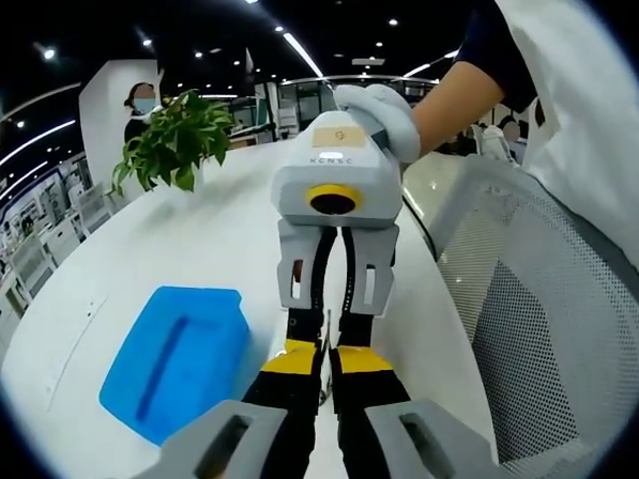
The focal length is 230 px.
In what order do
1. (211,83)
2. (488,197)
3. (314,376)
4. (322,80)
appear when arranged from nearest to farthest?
(314,376), (488,197), (211,83), (322,80)

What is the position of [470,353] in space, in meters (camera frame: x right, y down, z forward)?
(0.151, 0.113, 0.168)

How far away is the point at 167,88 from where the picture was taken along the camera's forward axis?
283.1cm

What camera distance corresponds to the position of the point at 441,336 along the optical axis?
0.194 m

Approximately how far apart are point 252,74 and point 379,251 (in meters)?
2.089

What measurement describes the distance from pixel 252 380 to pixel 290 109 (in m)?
6.105

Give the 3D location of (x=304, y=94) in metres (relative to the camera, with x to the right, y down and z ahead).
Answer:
(-0.400, -3.702, 4.908)

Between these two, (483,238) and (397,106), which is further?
(483,238)

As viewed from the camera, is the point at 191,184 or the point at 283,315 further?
the point at 191,184

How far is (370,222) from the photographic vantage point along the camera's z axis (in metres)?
0.140

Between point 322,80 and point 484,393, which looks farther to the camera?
point 322,80

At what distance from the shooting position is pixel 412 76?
436.3 centimetres

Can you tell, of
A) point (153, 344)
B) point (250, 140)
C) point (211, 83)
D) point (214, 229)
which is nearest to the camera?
point (153, 344)

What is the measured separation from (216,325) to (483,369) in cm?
31.2

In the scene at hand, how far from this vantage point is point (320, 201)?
0.361ft

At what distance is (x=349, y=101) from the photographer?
10.8cm

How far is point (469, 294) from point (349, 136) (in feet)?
0.856

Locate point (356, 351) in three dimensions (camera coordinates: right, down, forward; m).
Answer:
(0.019, 0.056, 0.103)

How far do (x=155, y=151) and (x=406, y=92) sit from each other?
611.2cm

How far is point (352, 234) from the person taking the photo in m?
0.153

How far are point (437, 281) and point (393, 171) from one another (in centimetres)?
21.2

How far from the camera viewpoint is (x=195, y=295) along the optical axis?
0.215 m

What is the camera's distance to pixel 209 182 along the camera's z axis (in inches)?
32.43
